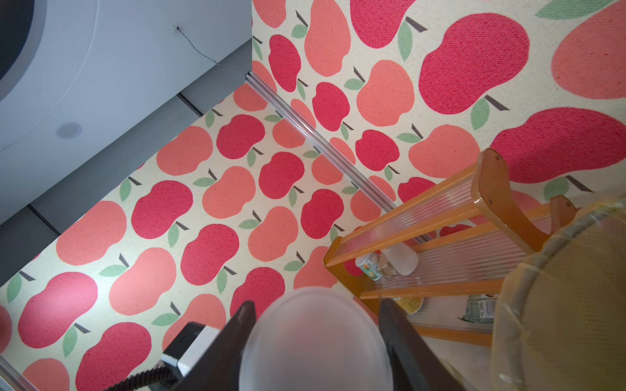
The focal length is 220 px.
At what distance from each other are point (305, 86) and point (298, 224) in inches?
17.76

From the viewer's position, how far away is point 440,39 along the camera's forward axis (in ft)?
1.321

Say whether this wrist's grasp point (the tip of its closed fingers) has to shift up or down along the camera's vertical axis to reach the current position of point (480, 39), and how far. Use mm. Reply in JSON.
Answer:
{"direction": "up", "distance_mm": 283}

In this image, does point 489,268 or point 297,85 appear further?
point 297,85

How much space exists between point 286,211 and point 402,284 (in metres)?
0.442

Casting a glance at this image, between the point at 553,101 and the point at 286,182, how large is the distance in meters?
0.699

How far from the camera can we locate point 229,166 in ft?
2.623

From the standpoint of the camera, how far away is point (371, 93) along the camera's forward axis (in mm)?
585

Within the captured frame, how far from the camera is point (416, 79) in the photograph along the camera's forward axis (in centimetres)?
48.2

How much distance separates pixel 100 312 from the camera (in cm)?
62.8

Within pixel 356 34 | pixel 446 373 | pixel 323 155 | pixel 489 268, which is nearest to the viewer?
pixel 446 373

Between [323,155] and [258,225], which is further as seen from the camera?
[323,155]

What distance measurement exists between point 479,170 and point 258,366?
323 millimetres

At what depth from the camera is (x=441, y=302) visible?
1.948 ft

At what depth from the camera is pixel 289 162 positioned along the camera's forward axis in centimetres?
85.9

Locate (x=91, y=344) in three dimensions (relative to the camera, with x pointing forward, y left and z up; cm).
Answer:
(60.9, 62.1, -40.4)

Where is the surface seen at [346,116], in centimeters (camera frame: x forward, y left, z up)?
(71.0, -10.3, 21.8)

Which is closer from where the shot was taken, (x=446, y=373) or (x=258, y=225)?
(x=446, y=373)

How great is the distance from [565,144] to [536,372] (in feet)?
1.334

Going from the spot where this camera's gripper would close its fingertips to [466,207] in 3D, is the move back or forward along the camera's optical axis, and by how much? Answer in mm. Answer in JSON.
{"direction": "forward", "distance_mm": 186}

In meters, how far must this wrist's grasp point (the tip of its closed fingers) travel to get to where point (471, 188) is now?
0.268

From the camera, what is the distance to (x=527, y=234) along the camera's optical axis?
25.7cm

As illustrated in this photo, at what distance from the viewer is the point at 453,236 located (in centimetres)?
49.0

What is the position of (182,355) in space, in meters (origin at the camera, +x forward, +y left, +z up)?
(0.155, 0.094, -0.110)

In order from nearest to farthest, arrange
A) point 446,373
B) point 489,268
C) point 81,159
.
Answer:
point 446,373 < point 489,268 < point 81,159

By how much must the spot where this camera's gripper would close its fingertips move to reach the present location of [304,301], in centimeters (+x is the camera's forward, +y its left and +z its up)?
(-0.7, 0.5, 0.8)

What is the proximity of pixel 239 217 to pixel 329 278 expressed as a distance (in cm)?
37.8
